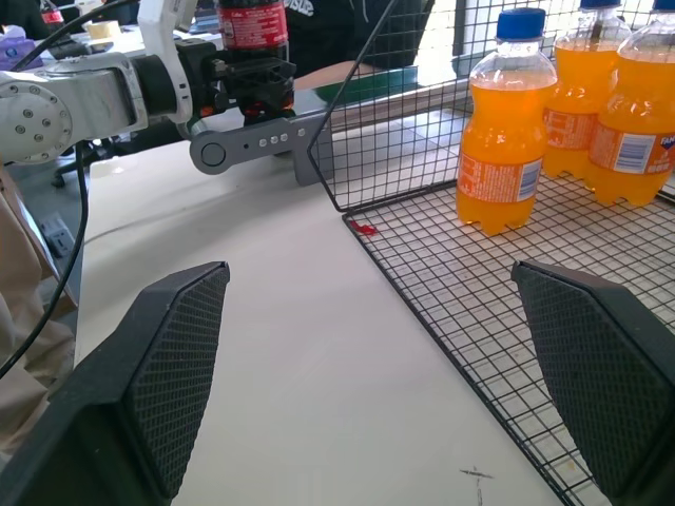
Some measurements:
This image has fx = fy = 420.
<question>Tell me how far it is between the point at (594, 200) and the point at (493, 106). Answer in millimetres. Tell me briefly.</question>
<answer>The point at (594, 200) and the point at (493, 106) sit about 165 millimetres from each other.</answer>
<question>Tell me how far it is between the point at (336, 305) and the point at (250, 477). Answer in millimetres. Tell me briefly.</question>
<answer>The point at (336, 305) and the point at (250, 477) sit about 133 millimetres from each other.</answer>
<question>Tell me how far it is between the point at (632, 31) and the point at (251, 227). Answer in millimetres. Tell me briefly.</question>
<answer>The point at (632, 31) and the point at (251, 227) sit about 374 millimetres from each other.</answer>
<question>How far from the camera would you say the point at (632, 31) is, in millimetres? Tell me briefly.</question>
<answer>Measured from the camera, the point at (632, 31) is 344 millimetres away.</answer>
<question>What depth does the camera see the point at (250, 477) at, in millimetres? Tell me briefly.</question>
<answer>The point at (250, 477) is at a depth of 216 millimetres.</answer>
